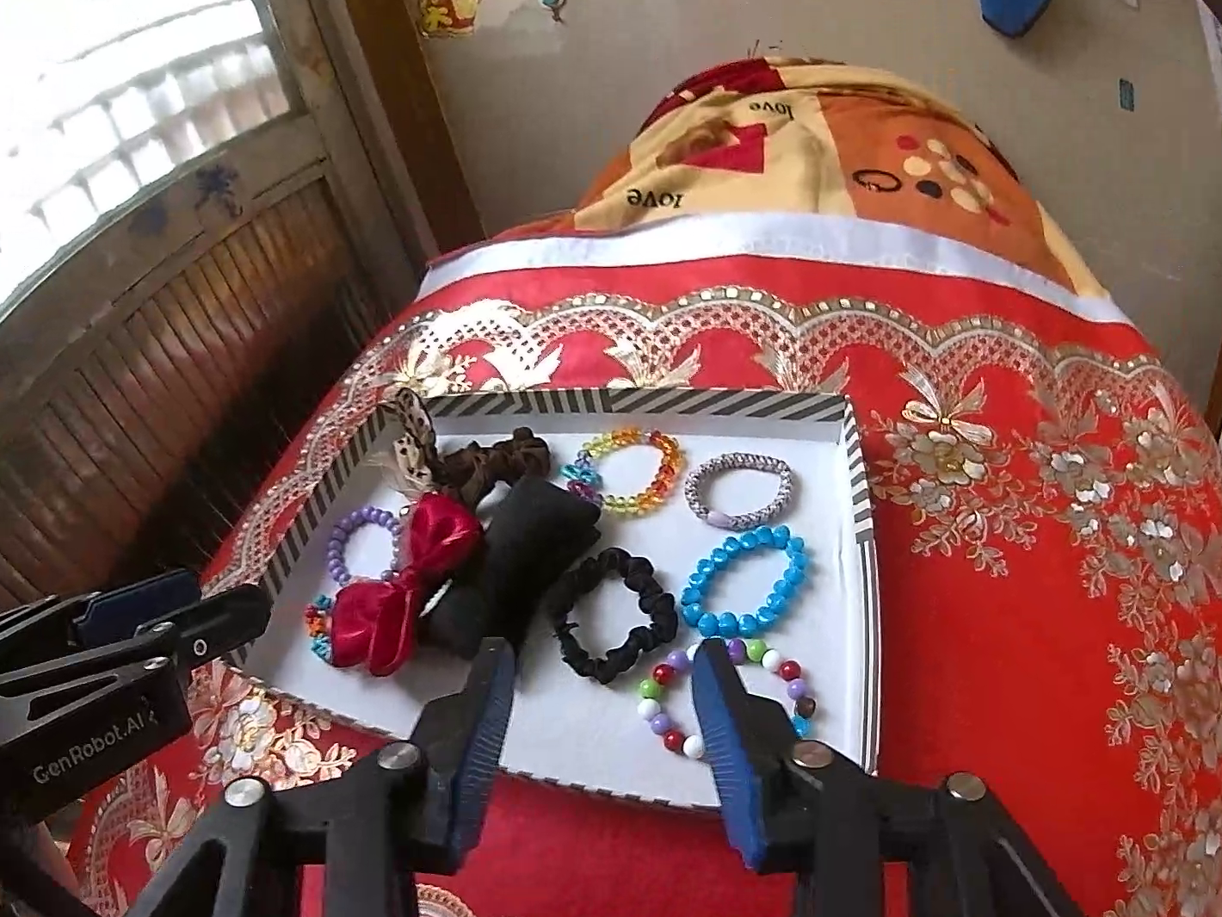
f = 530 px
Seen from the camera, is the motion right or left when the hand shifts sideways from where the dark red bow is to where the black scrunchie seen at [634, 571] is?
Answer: Right.
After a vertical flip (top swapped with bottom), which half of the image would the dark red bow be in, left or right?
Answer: Left.
